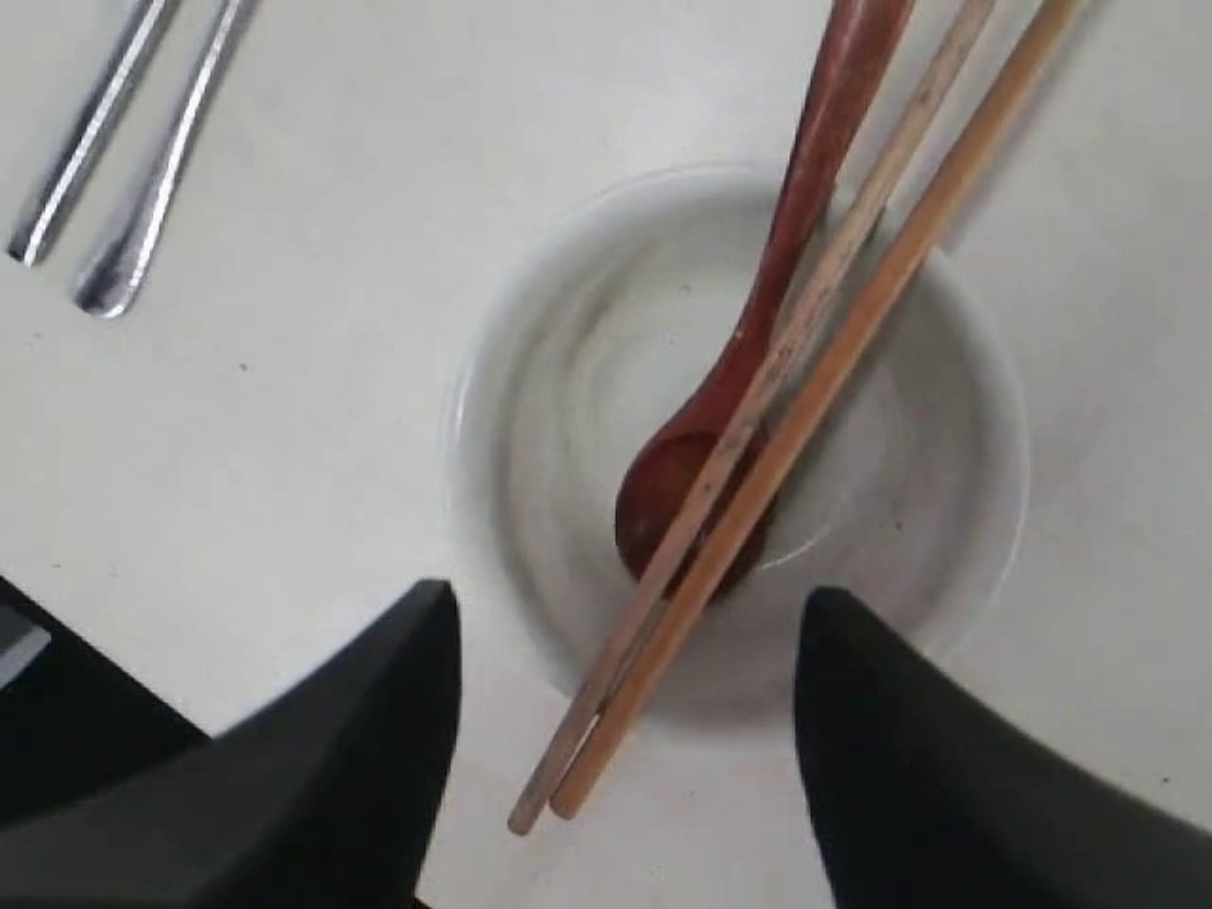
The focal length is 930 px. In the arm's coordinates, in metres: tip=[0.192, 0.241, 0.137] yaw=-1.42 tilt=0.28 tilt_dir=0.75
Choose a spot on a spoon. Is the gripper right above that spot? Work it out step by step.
Spoon: pixel (864, 29)
Spot straight below the gripper: (667, 523)
Gap right in the image ≈ 0.034 m
Gap up in the image ≈ 0.099 m
Image right, in the arm's axes = (cos(yaw), sin(yaw)) = (cos(-1.42), sin(-1.42)) = (0.150, -0.989)
Image up, in the arm's axes = (-sin(yaw), cos(yaw)) = (0.989, 0.150)
Move = gap right × image right + gap up × image up = 0.034 × (0.150, -0.989) + 0.099 × (0.989, 0.150) = (0.103, -0.019) m
New position = tip + move = (0.192, 0.241) + (0.103, -0.019) = (0.295, 0.222) m
Distance to move = √(0.103² + (-0.019)²) = 0.105 m
Lined up (within 0.02 m)? 0.105 ≥ 0.02, so no
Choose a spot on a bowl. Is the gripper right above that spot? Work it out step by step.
Bowl: pixel (902, 502)
Spot straight below the gripper: (667, 523)
Gap right in the image ≈ 0.057 m
Gap up in the image ≈ -0.001 m
Image right, in the arm's axes = (cos(yaw), sin(yaw)) = (cos(-1.42), sin(-1.42)) = (0.150, -0.989)
Image up, in the arm's axes = (-sin(yaw), cos(yaw)) = (0.989, 0.150)
Move = gap right × image right + gap up × image up = 0.057 × (0.150, -0.989) + (-0.001) × (0.989, 0.150) = (0.008, -0.057) m
New position = tip + move = (0.192, 0.241) + (0.008, -0.057) = (0.200, 0.184) m
Distance to move = √(0.008² + (-0.057)²) = 0.058 m
Lined up (within 0.02 m)? 0.058 ≥ 0.02, so no
